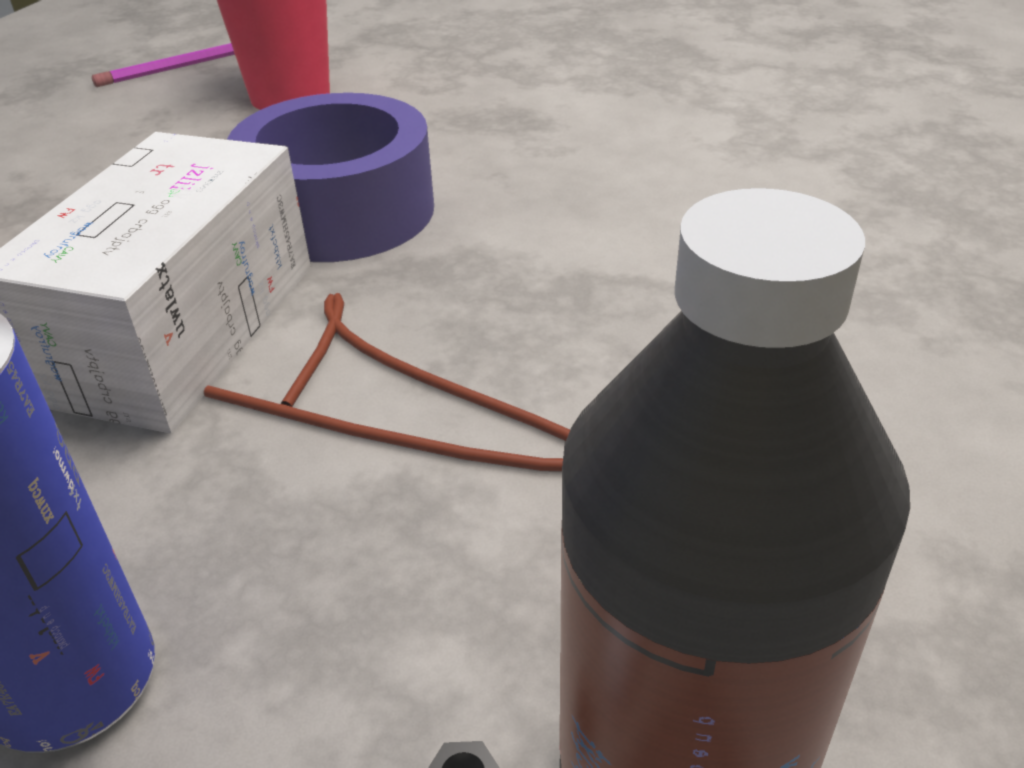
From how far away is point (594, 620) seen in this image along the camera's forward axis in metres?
0.194

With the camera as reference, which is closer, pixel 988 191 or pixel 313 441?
pixel 313 441

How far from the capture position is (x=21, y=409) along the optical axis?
0.740 feet

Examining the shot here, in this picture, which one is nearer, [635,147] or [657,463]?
[657,463]

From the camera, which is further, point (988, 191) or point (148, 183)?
point (988, 191)

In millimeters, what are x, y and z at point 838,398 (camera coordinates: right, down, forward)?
(57, 3, 165)

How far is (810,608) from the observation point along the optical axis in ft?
0.552

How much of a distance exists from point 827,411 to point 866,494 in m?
0.019

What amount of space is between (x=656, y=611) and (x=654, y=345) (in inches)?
1.96

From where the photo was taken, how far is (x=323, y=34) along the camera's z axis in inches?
24.65

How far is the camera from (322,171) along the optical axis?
1.535ft

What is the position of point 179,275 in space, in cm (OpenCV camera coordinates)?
(-13.4, -4.4, 37.9)

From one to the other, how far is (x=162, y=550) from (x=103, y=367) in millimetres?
83

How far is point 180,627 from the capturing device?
0.317 metres

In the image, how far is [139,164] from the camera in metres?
0.434

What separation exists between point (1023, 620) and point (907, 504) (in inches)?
6.61

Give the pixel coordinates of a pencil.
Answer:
(162, 65)

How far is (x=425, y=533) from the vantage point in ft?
1.137
